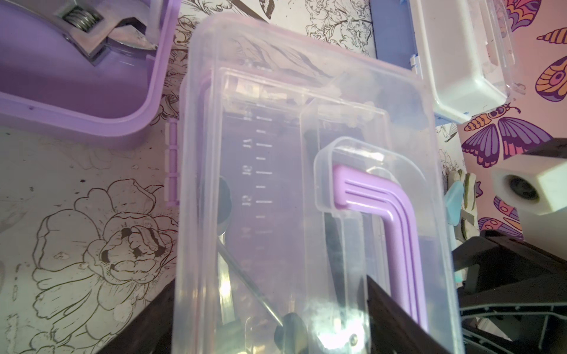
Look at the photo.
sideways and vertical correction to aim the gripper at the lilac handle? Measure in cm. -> right by 4.2 cm, then up by 4.0 cm
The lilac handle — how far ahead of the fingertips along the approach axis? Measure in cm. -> around 1.4 cm
